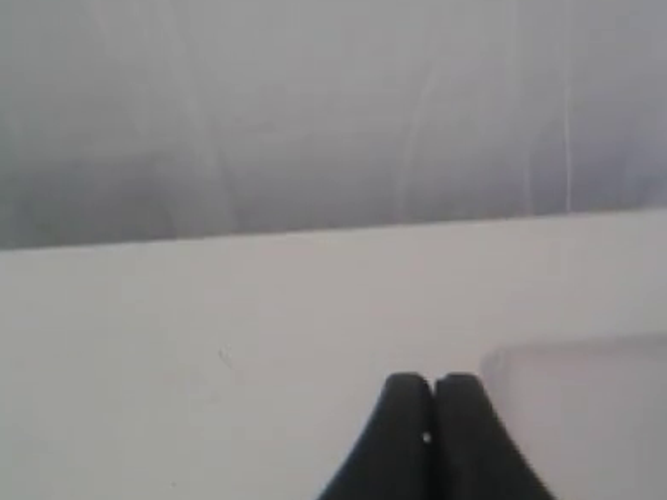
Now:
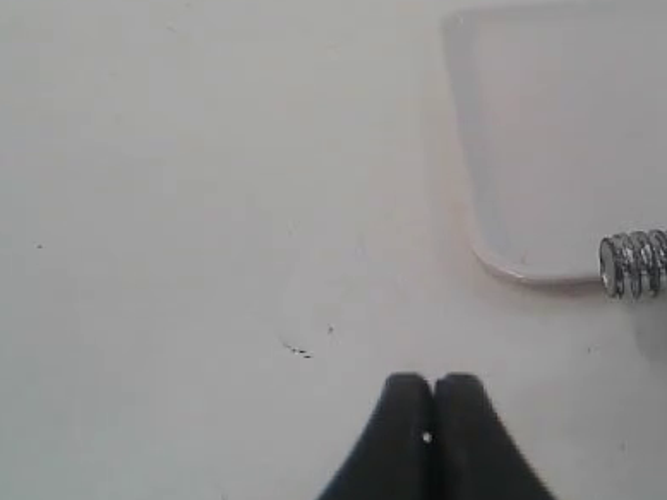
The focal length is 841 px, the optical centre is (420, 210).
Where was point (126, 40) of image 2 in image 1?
[176, 368]
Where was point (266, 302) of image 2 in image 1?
out of view
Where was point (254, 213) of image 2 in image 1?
out of view
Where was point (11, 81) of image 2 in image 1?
[69, 428]
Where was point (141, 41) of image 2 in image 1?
[191, 371]
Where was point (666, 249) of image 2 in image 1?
out of view
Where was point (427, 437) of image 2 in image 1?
on the gripper
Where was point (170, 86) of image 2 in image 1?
[218, 437]
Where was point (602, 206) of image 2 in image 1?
out of view
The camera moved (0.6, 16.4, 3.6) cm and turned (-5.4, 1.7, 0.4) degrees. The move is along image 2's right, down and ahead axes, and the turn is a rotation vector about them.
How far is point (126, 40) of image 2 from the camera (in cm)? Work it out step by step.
Same point in image 1: (176, 368)
Lens distortion: small
With the camera's turn undone = (176, 368) rotated by (5.4, -1.7, -0.4) degrees = (153, 290)
Parallax in y = 290 - 40 = 250 px
Pixels from centre = 290 - 210 = 80 px
Depth = (focal length · move down - pixels from centre · move ahead) / parallax = (841 · 16.4 - 80 · 3.6) / 250 = (13792.4 - 288) / 250 = 13504.4 / 250 = 54.0 cm
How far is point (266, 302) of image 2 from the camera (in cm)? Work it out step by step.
Same point in image 1: out of view, so can't triangulate
Depth ≈ 35.1 cm
